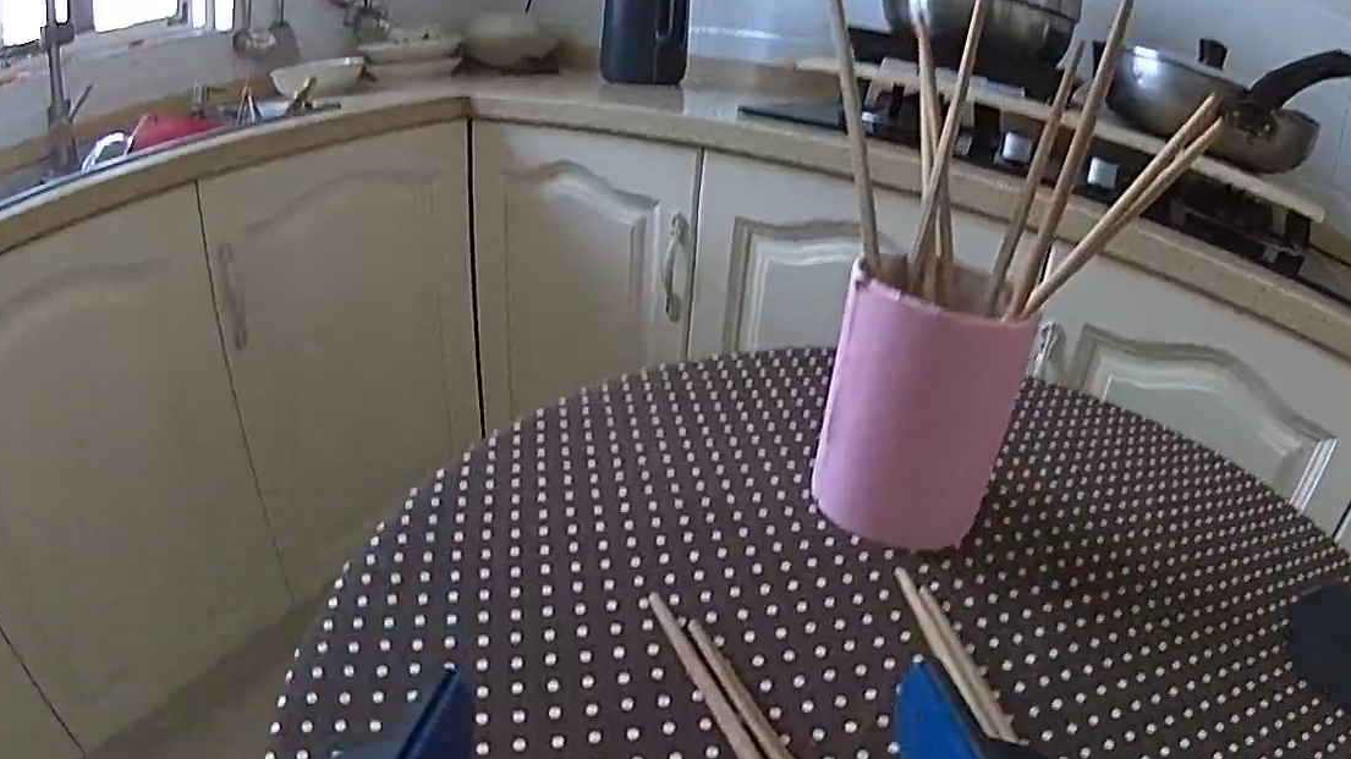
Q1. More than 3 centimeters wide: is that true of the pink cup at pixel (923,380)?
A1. yes

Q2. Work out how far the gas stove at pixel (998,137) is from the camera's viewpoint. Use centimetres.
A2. It's roughly 81.6 centimeters from the lens.

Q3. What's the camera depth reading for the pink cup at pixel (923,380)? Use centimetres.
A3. The camera is 27.9 centimeters from the pink cup at pixel (923,380).

